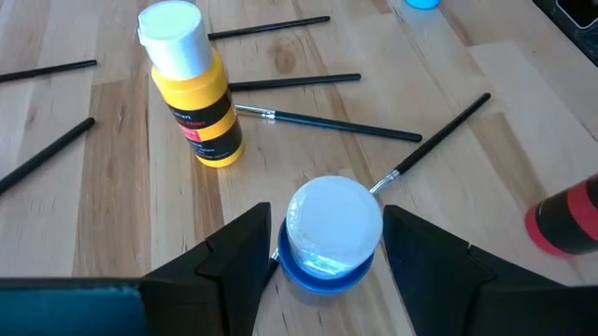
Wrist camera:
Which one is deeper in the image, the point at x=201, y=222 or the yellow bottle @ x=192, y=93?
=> My answer is the point at x=201, y=222.
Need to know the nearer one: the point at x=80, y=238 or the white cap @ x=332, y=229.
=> The white cap @ x=332, y=229, by the look of it.
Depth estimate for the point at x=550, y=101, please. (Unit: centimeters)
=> That's 22.9 cm.
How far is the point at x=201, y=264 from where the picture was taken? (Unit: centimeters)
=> I'd say 6.4 cm.
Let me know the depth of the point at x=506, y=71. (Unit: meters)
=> Approximately 0.244 m.
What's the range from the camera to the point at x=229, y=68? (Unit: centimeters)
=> Roughly 24.3 cm from the viewpoint.
